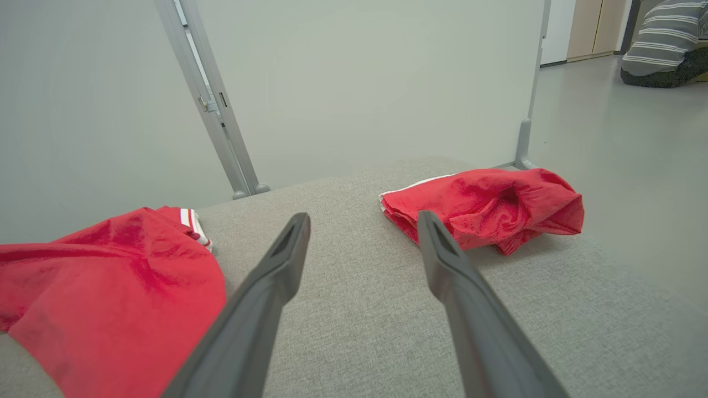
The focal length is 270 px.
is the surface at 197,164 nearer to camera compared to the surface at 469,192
no
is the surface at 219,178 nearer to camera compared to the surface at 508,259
no
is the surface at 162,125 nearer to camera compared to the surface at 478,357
no
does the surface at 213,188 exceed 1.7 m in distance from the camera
no
